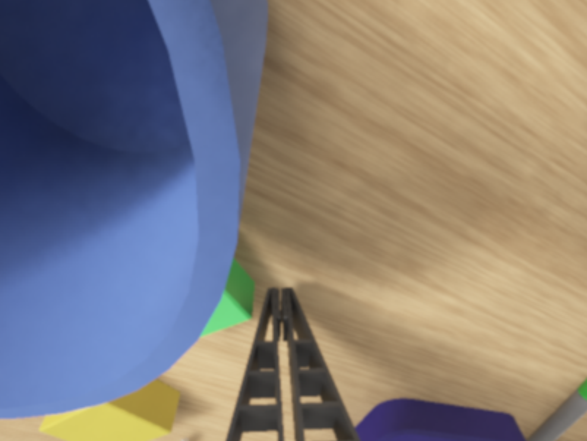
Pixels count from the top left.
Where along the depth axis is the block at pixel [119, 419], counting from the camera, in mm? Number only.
171
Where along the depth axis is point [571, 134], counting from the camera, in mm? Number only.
116
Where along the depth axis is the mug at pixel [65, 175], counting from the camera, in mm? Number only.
89
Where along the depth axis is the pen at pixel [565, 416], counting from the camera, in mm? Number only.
213
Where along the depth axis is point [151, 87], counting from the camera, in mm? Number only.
97
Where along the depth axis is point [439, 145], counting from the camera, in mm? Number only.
116
